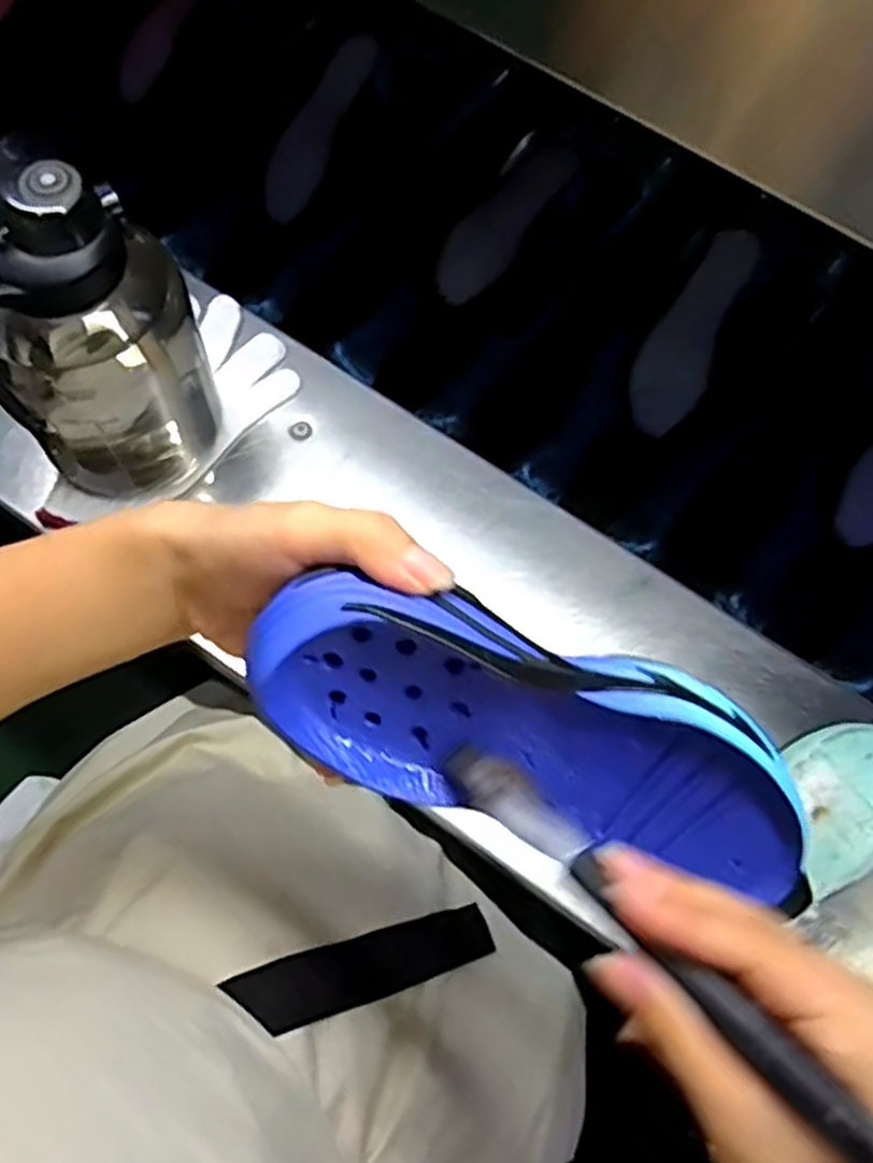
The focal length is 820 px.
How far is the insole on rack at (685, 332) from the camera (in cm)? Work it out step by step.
Edges: (741, 229), (640, 431)
True size ≈ 19.1 cm
Size in the image = √((741 - 640)² + (431 - 229)²) = 226 px
Distance = focal length × true size / size in the image = 820 × 19.1 / 226 = 69.3 cm
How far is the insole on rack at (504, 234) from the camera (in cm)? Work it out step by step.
Edges: (574, 154), (437, 292)
True size ≈ 17.0 cm
Size in the image = √((574 - 437)² + (292 - 154)²) = 194 px
Distance = focal length × true size / size in the image = 820 × 17.0 / 194 = 71.9 cm
